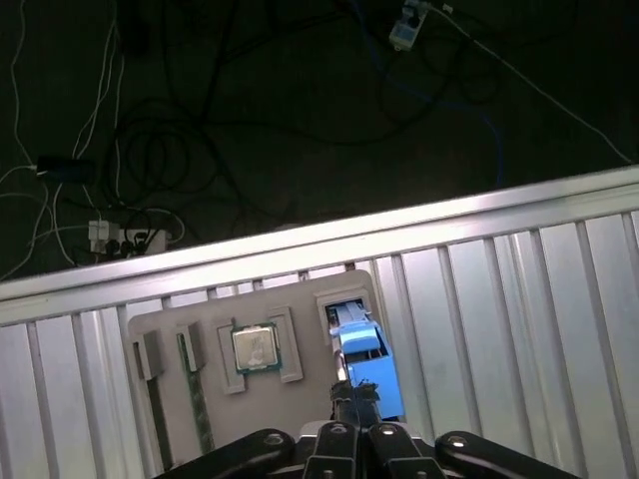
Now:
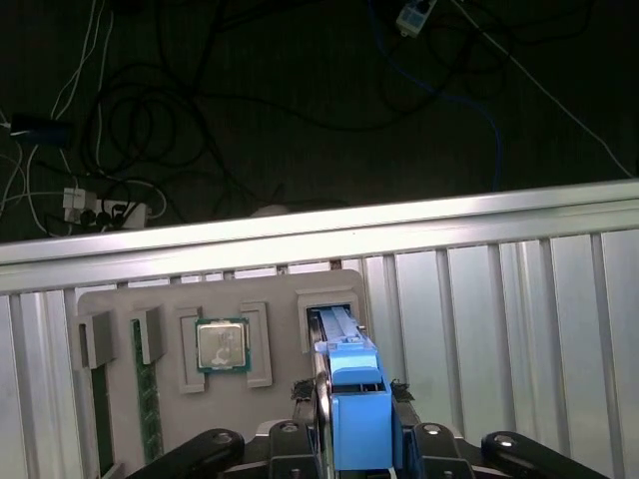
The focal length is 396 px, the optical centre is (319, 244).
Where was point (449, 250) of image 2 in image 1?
[449, 247]
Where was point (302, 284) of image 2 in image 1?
[319, 287]
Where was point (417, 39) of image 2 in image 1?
[411, 52]
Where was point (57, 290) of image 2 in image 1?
[110, 308]
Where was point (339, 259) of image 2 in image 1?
[353, 262]
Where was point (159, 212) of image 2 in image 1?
[178, 236]
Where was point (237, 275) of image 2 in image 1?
[264, 284]
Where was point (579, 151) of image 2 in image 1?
[579, 144]
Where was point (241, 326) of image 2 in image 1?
[270, 330]
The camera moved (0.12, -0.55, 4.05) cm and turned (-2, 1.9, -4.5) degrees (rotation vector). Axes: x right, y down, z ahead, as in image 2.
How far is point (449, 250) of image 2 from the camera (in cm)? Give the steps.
In image 1: (449, 247)
Lens distortion: small
With the camera's turn undone = (449, 247) rotated by (2, -1.9, 4.5) degrees = (435, 243)
Disparity in x = 435 − 449 = -14 px
Pixels from centre = 435 − 319 = 116 px
Depth = (focal length × move right − pixels from centre × move ahead) / disparity = (396 × 0.12 − 116 × 4.05) / (-14) = (47.52 − 469.8) / (-14) = -422.28 / (-14) = 30.2 cm
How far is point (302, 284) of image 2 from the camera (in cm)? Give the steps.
In image 1: (319, 287)
Lens distortion: small
With the camera's turn undone = (319, 287) rotated by (2, -1.9, 4.5) degrees = (303, 272)
Disparity in y = 272 − 284 = -12 px
Pixels from centre = 272 − 244 = 28 px
Depth = (focal length × move down − pixels from centre × move ahead) / disparity = (396 × (-0.55) − 28 × 4.05) / (-12) = (-217.8 − 113.4) / (-12) = -331.2 / (-12) = 27.6 cm
